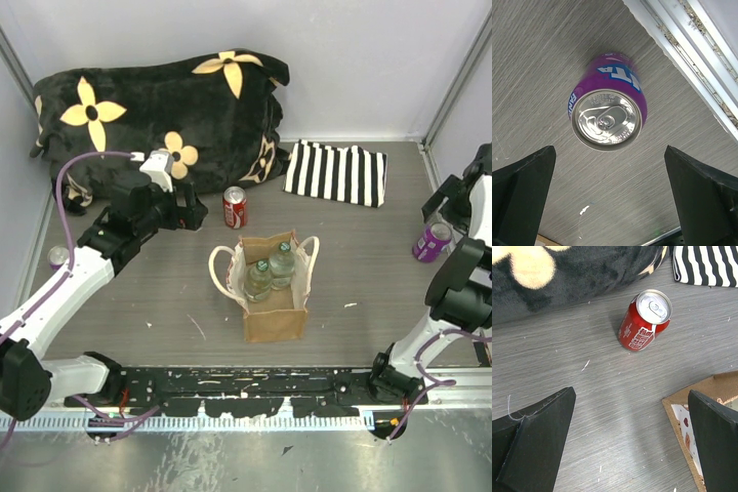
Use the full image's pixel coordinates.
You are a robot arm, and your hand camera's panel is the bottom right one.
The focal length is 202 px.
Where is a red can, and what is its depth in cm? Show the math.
Pixel: (645, 320)
Endpoints: (626, 313), (664, 329)
Apparent size = sqrt((664 - 626)^2 + (329 - 313)^2) = 41 px
Actual size ≈ 6.1 cm
Distance = focal length * actual size / apparent size = 202 * 6.1 / 41 = 30.1 cm
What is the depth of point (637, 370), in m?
0.377
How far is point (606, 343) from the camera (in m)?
0.373
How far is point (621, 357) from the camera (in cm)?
37.5
